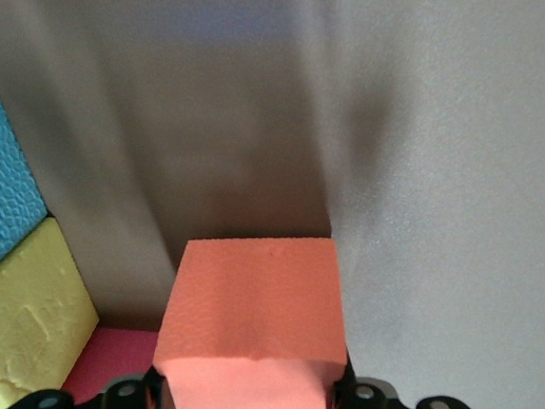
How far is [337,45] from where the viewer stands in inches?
4.98

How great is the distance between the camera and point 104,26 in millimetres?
130

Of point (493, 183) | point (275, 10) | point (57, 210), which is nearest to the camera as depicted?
point (275, 10)

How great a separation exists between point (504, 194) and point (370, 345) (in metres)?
0.10

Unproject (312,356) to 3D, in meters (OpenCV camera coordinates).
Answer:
(0.012, 0.044, 0.116)

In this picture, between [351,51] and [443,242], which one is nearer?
[351,51]

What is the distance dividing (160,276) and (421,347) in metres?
0.13

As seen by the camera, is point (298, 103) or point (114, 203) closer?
point (298, 103)

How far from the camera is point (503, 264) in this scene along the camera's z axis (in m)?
0.17

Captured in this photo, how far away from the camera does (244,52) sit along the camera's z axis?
0.427ft

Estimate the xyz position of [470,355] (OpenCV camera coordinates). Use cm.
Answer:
(9.8, 7.5, 19.7)

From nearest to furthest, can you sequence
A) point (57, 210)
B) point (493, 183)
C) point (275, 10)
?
point (275, 10)
point (493, 183)
point (57, 210)

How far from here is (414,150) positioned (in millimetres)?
142

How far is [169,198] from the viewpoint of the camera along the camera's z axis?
0.531 feet

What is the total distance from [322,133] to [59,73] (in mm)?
91

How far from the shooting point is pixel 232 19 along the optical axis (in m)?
0.12

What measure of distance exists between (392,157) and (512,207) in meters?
0.05

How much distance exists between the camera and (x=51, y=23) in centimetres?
13.1

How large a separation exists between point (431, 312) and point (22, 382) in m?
0.17

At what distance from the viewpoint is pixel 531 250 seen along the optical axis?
161 mm

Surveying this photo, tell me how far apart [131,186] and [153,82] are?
1.69 inches

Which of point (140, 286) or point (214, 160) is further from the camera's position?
point (140, 286)

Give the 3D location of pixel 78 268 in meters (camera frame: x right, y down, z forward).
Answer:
(-0.089, 0.029, 0.188)
